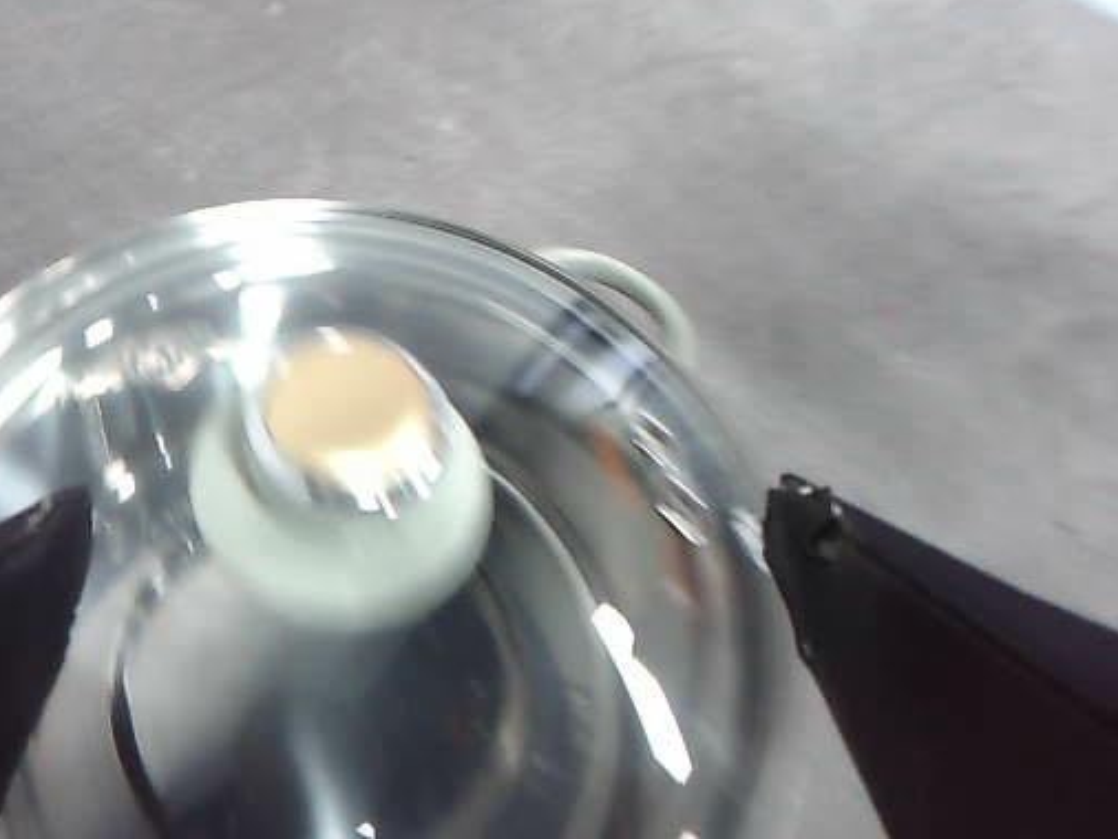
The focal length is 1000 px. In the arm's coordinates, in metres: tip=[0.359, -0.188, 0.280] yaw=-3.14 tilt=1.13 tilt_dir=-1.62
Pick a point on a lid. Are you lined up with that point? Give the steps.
Lid: at (440, 665)
Going straight down, the gripper lands: below the picture
Offset right in the picture: about 0.024 m
Offset up in the picture: about 0.084 m
Picture right, in the arm's axes = (cos(yaw), sin(yaw)) = (cos(-3.14), sin(-3.14)) = (-1.000, -0.002)
Picture up, in the arm's axes = (-sin(yaw), cos(yaw)) = (0.002, -1.000)
Move = offset right * picture right + offset up * picture up = 0.024 * (-1.000, -0.002) + 0.084 * (0.002, -1.000) = (-0.024, -0.084) m
Target = tip + move = (0.359, -0.188) + (-0.024, -0.084) = (0.335, -0.272) m
Distance to move = sqrt((-0.024)^2 + (-0.084)^2) = 0.087 m
Lined up (within 0.02 m)? 0.087 >= 0.02, so no
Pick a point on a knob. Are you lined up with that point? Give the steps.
Knob: at (345, 482)
Going straight down, the gripper lands: below the picture
Offset right in the picture: about -0.012 m
Offset up in the picture: about 0.053 m
Picture right, in the arm's axes = (cos(yaw), sin(yaw)) = (cos(-3.14), sin(-3.14)) = (-1.000, -0.002)
Picture up, in the arm's axes = (-sin(yaw), cos(yaw)) = (0.002, -1.000)
Move = offset right * picture right + offset up * picture up = -0.012 * (-1.000, -0.002) + 0.053 * (0.002, -1.000) = (0.012, -0.053) m
Target = tip + move = (0.359, -0.188) + (0.012, -0.053) = (0.371, -0.241) m
Distance to move = sqrt(0.012^2 + (-0.053)^2) = 0.054 m
Lined up (within 0.02 m)? 0.054 >= 0.02, so no
